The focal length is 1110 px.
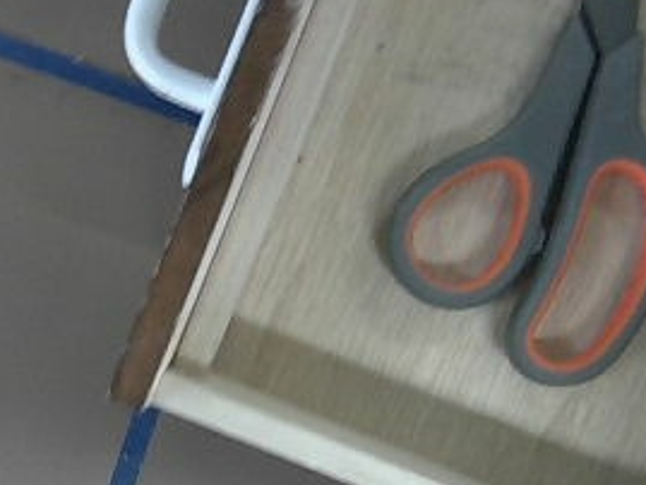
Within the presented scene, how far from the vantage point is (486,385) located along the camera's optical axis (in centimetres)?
35.4

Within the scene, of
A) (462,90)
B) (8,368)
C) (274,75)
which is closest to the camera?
(274,75)

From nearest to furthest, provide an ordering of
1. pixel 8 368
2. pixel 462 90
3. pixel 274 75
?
pixel 274 75, pixel 462 90, pixel 8 368

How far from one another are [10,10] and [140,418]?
17.6cm

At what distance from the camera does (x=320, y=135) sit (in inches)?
13.78

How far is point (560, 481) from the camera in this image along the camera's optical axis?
0.356 m

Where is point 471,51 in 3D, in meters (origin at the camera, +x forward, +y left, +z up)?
(0.355, -0.045, 0.059)

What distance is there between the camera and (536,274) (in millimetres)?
349

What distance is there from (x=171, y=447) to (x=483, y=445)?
5.89 inches

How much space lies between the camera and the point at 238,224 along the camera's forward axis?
34.6 cm

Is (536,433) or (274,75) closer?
(274,75)

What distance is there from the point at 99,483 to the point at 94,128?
147 mm

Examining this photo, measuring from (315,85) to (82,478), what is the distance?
19.8cm

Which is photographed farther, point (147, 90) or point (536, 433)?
point (147, 90)

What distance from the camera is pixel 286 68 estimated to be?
1.077 ft

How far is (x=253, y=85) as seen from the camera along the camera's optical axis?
314 mm

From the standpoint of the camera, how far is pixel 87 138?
45.2cm

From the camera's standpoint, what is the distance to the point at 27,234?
0.447m

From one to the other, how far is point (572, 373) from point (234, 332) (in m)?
0.105

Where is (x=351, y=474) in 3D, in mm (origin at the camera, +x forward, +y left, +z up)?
(335, -9, -70)

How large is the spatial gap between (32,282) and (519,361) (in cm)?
20.5

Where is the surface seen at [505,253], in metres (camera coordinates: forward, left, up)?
(0.347, -0.055, -0.004)

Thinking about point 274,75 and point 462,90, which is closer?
point 274,75
